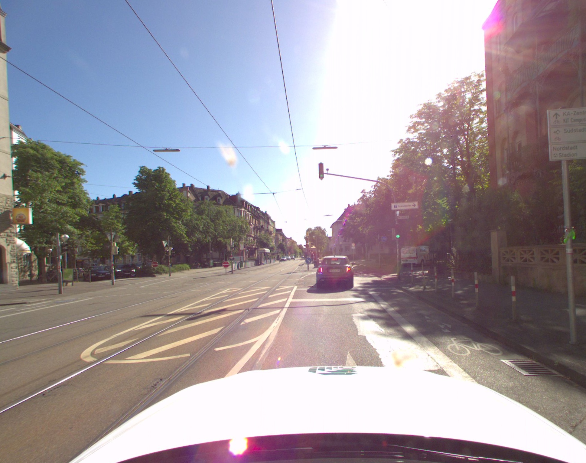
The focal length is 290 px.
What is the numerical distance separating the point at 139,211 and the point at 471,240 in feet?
122

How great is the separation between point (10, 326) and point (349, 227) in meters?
70.5

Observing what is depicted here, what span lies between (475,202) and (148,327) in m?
11.5

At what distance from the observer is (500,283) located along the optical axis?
391 inches

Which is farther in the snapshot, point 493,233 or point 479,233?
point 479,233

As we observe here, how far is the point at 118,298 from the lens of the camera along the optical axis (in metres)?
13.8

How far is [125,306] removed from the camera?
10735 mm

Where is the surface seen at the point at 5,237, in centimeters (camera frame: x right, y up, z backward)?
(-1758, -50, -2060)

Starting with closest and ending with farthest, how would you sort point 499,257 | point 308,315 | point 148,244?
point 308,315, point 499,257, point 148,244

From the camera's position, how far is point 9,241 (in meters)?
20.8

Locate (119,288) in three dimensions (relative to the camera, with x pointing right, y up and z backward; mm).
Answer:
(-10818, -3679, -19902)

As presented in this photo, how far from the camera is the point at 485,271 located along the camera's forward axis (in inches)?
443

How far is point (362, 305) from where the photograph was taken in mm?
8302

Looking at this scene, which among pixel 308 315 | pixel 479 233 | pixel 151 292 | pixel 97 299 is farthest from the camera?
pixel 151 292

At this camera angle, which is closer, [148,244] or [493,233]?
[493,233]

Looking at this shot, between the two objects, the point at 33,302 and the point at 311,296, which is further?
the point at 33,302

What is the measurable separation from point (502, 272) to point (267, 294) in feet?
29.2

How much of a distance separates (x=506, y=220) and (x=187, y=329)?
1146 centimetres

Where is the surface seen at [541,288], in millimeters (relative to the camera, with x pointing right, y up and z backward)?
(7624, -1721, -8016)

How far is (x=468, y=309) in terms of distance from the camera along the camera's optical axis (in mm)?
6568

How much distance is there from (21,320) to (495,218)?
16.3 meters

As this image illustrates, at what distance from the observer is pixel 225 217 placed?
2465 inches

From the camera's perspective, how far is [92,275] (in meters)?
30.1
